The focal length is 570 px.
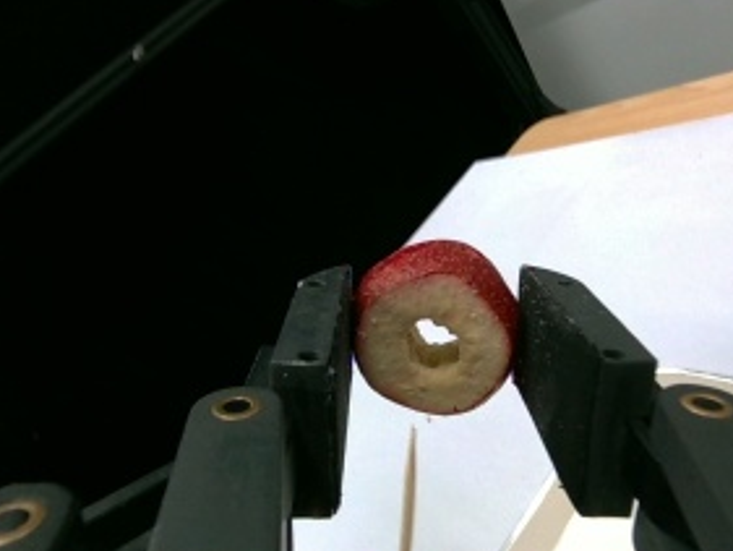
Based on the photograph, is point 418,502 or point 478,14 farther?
point 478,14

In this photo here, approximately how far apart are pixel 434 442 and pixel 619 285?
146mm

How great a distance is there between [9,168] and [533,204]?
3.745 ft

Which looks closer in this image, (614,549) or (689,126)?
(614,549)

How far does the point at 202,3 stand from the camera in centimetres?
129.4

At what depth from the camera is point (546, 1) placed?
1.622 metres

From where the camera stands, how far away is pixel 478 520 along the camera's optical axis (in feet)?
0.912

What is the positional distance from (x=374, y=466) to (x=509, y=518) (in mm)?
117

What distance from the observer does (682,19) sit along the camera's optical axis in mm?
1417

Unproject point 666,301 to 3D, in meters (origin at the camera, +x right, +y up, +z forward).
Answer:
(0.162, -0.014, 0.300)

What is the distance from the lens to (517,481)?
11.03 inches

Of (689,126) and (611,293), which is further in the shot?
(689,126)

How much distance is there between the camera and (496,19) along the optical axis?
63.29 inches

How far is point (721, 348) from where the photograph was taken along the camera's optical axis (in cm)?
25.6

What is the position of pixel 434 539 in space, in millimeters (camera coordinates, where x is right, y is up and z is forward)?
(35, -135, 289)

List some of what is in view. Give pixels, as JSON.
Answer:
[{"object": "red ring-shaped fruit slice", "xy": [434, 343]}]

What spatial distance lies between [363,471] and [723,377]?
222mm

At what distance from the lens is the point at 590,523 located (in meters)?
0.234
